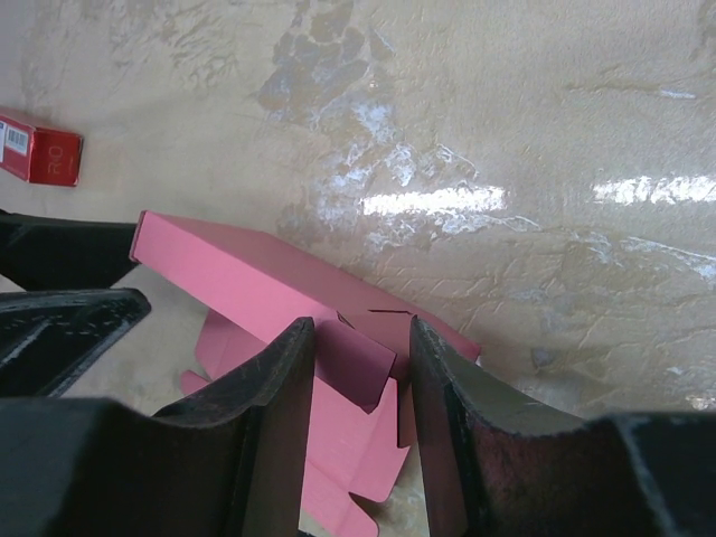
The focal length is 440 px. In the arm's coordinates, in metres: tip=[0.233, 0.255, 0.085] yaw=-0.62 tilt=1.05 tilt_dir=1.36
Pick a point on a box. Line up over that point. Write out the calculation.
Box: at (40, 153)
Where the gripper would land: (362, 328)
Error right in the image ~ -0.362 m
Error up in the image ~ 0.134 m
Image right, in the arm's axes = (cos(yaw), sin(yaw)) = (cos(-0.62), sin(-0.62)) = (0.814, -0.581)
Image up, in the arm's axes = (-sin(yaw), cos(yaw)) = (0.581, 0.814)
Move = error right * image right + error up * image up = -0.362 * (0.814, -0.581) + 0.134 * (0.581, 0.814) = (-0.217, 0.319) m
New position = tip + move = (0.233, 0.255) + (-0.217, 0.319) = (0.016, 0.574) m
Distance to move = sqrt((-0.217)**2 + 0.319**2) = 0.386 m
Lined up already (within 0.02 m)? 0.386 >= 0.02, so no
